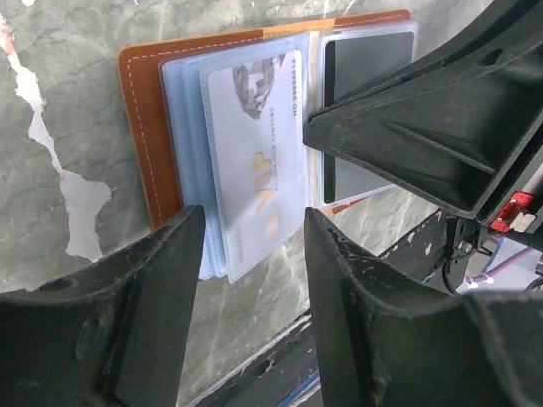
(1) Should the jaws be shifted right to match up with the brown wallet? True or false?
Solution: False.
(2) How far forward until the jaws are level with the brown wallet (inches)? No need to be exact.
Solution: 1
